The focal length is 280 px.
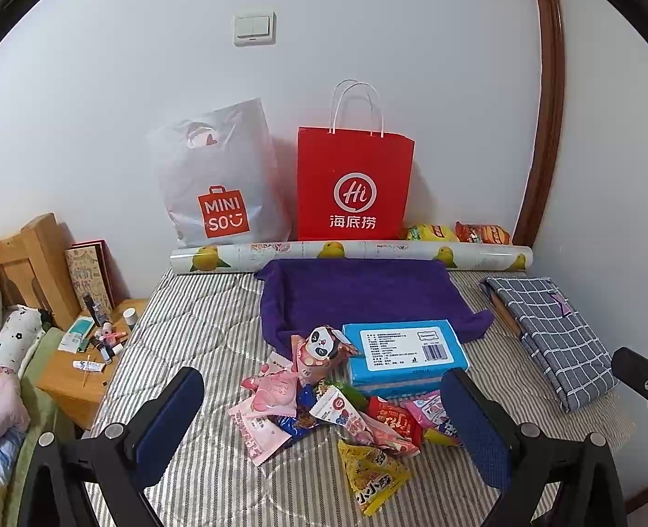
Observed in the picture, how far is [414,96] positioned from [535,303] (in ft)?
1.737

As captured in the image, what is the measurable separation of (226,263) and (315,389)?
32.1 cm

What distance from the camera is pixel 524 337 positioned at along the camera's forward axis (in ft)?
1.350

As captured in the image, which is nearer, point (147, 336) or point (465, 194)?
point (147, 336)

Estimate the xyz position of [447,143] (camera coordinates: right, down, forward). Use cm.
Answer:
(30.9, -30.8, 62.2)

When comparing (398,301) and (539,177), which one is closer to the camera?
(398,301)

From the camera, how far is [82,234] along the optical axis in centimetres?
61.8

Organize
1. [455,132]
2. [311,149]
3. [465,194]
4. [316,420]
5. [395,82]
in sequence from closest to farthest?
[316,420]
[311,149]
[395,82]
[455,132]
[465,194]

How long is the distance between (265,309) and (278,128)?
398mm

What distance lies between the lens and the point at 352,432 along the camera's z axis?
9.98 inches

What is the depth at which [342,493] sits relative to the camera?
8.69 inches

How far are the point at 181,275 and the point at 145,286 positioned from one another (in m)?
0.307

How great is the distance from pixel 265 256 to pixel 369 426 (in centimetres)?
37.0

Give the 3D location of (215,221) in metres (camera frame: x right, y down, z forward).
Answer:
(-0.210, -0.085, 0.522)

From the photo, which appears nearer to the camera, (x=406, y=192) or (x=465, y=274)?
(x=406, y=192)

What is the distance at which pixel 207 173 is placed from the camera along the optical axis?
0.467m

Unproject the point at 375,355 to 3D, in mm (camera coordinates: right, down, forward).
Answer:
(61, 108, 320)

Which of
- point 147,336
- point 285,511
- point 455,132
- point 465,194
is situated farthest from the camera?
point 465,194

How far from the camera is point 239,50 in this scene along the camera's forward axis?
18.26 inches

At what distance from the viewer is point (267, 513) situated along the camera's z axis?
0.195 m

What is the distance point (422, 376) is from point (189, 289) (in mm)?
435

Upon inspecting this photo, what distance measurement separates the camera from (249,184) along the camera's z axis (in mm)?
488

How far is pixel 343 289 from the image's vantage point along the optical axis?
52.2cm
